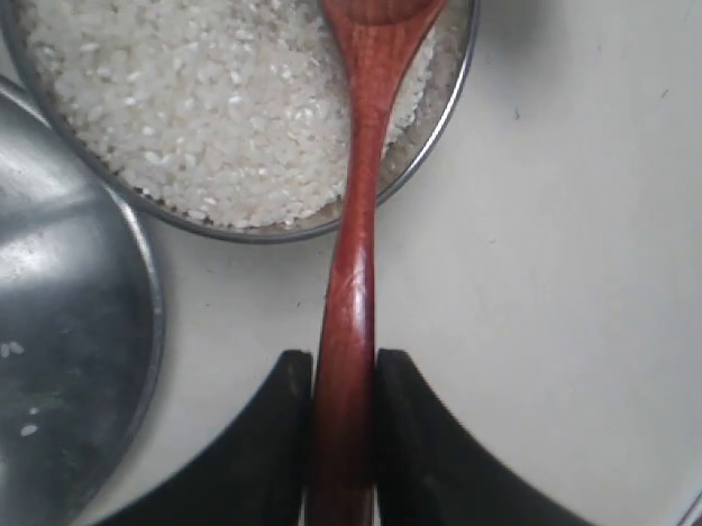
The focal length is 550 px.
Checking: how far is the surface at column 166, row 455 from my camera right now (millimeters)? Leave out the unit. 246
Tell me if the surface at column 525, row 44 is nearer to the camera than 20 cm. no
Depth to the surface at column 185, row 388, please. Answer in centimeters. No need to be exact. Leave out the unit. 24
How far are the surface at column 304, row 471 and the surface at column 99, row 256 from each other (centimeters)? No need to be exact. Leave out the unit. 13
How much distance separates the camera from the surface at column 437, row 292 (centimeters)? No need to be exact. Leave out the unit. 31
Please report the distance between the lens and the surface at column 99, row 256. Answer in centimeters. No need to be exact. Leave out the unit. 20
